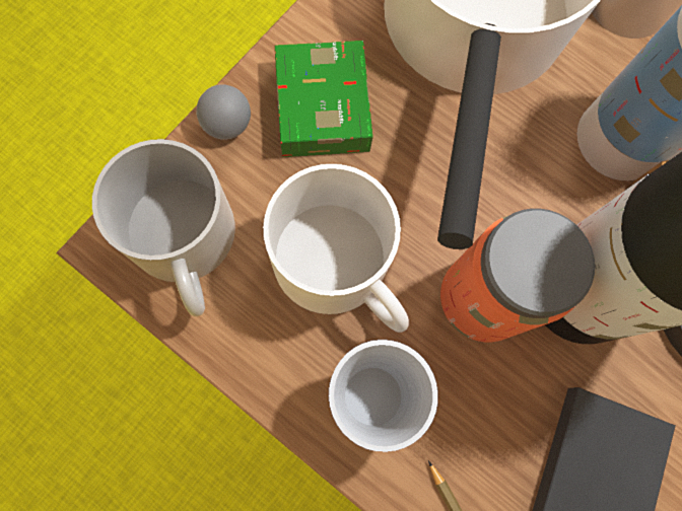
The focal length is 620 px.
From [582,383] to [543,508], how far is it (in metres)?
0.099

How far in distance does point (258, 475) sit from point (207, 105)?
0.952m

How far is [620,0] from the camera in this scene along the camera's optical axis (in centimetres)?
51.5

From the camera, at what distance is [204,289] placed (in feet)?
1.575

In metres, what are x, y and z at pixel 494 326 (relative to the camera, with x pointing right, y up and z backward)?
(0.101, -0.047, -0.406)

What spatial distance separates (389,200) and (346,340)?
0.122 metres

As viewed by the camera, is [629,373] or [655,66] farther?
[629,373]

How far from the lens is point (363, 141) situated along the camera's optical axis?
49.0cm

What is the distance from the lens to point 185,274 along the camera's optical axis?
0.415 m

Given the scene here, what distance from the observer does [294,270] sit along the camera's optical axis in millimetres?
482

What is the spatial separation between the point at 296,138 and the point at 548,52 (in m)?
0.207

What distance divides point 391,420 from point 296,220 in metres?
0.170

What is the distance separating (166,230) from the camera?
0.486 m

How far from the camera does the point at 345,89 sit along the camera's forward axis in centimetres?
49.2

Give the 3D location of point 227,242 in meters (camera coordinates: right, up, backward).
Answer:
(-0.087, 0.010, -0.473)

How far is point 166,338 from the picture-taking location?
47.0 centimetres

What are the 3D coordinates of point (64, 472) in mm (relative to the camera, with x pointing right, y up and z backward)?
(-553, -435, -1229)

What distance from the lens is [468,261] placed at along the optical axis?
39.4cm

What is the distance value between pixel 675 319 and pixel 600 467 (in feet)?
0.477
